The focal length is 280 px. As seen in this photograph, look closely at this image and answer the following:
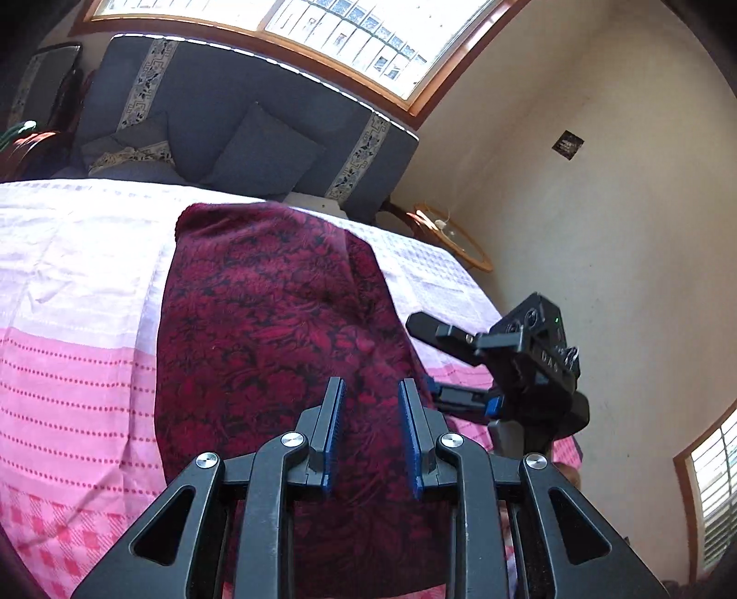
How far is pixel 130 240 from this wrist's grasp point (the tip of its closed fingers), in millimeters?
316

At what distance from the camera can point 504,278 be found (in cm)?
154.4

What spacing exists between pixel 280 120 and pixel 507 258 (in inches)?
55.33

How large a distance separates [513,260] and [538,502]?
5.595 feet

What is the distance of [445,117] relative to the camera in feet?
4.362

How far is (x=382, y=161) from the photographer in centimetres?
124.1

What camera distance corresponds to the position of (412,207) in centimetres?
164.6

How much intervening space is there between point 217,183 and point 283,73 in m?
0.514

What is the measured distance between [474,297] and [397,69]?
1.417m

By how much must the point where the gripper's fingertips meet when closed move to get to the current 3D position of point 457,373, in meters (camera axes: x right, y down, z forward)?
(0.136, 0.061, 0.277)

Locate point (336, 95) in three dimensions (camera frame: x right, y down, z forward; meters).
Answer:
(-0.129, -0.889, 0.922)

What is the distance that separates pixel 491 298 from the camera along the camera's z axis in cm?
159.5

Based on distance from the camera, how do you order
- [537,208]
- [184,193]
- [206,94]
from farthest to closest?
[537,208]
[206,94]
[184,193]

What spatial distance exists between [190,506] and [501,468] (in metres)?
0.087

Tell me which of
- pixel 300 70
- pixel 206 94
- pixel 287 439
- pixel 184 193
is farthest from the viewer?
pixel 300 70

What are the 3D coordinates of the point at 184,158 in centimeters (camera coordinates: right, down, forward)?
(-71.7, -59.7, 82.5)

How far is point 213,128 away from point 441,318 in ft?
3.495

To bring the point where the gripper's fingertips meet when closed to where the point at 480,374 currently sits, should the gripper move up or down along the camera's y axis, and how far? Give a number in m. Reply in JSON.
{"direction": "down", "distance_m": 0.073}

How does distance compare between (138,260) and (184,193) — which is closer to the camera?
(138,260)

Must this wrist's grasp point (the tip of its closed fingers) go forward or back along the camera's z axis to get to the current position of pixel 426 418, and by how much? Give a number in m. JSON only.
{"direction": "back", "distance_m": 0.037}

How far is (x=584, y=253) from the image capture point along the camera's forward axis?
1.203 meters

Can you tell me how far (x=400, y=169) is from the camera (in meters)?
1.322

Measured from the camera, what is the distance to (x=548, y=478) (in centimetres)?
5.7

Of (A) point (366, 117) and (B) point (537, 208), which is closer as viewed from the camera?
(A) point (366, 117)

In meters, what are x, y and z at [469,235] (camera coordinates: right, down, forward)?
(0.656, -0.486, 1.712)

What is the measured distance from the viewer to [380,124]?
3.598ft
